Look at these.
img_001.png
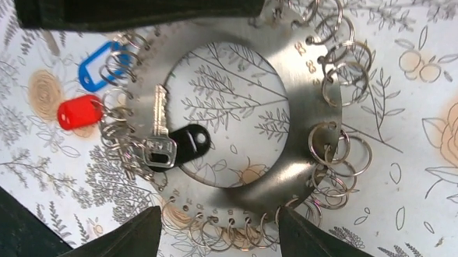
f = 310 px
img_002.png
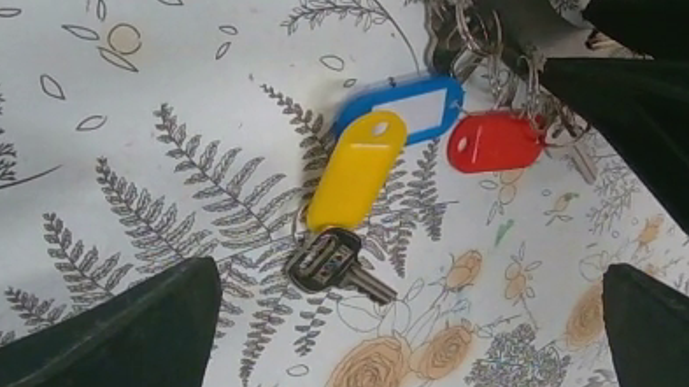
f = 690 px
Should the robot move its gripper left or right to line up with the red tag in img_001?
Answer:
Left.
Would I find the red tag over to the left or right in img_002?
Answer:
Right.
